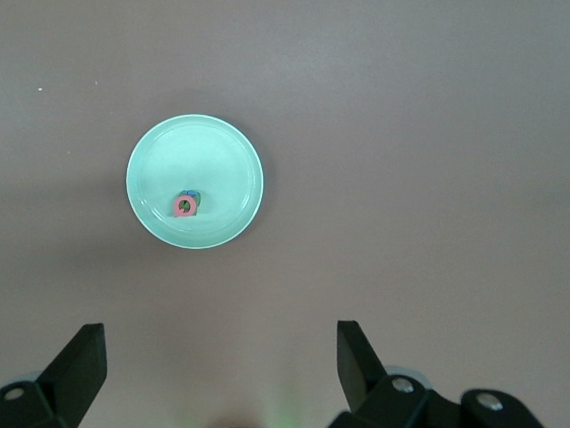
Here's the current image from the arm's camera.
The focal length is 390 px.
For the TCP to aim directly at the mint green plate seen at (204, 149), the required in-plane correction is 1.9 inches left and 2.5 inches up.
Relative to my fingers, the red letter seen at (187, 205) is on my left.
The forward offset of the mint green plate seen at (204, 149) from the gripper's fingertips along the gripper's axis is 16.8 inches.
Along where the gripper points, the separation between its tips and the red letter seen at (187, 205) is 16.1 inches.
